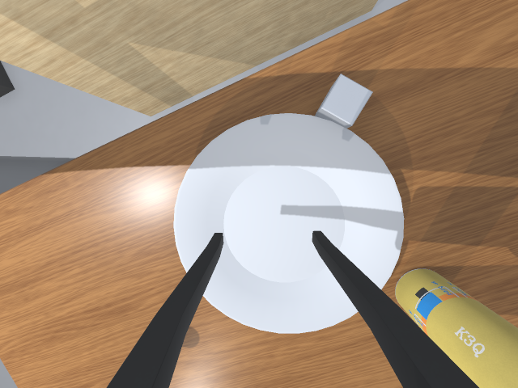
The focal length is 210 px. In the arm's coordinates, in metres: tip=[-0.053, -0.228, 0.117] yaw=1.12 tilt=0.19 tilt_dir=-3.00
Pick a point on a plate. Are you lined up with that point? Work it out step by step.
Plate: at (278, 215)
Spot straight below the gripper: (270, 216)
Gap right in the image ≈ 0.008 m
Gap up in the image ≈ 0.002 m
Image right, in the arm's axes = (cos(yaw), sin(yaw)) = (cos(1.12), sin(1.12)) = (0.436, 0.900)
Image up, in the arm's axes = (-sin(yaw), cos(yaw)) = (-0.900, 0.436)
Move = gap right · image right + gap up · image up = 0.008 · (0.436, 0.900) + 0.002 · (-0.900, 0.436) = (0.002, 0.008) m
New position = tip + move = (-0.053, -0.228) + (0.002, 0.008) = (-0.051, -0.220) m
Distance to move = √(0.002² + 0.008²) = 0.008 m
Lined up (within 0.02 m)? 0.008 < 0.02, so yes
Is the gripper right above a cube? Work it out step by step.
Cube: at (344, 102)
Spot straight below the gripper: (270, 216)
Gap right in the image ≈ 0.066 m
Gap up in the image ≈ 0.111 m
Image right, in the arm's axes = (cos(yaw), sin(yaw)) = (cos(1.12), sin(1.12)) = (0.436, 0.900)
Image up, in the arm's axes = (-sin(yaw), cos(yaw)) = (-0.900, 0.436)
Move = gap right · image right + gap up · image up = 0.066 · (0.436, 0.900) + 0.111 · (-0.900, 0.436) = (-0.071, 0.108) m
New position = tip + move = (-0.053, -0.228) + (-0.071, 0.108) = (-0.124, -0.120) m
Distance to move = √((-0.071)² + 0.108²) = 0.129 m
Lined up (within 0.02 m)? 0.129 ≥ 0.02, so no
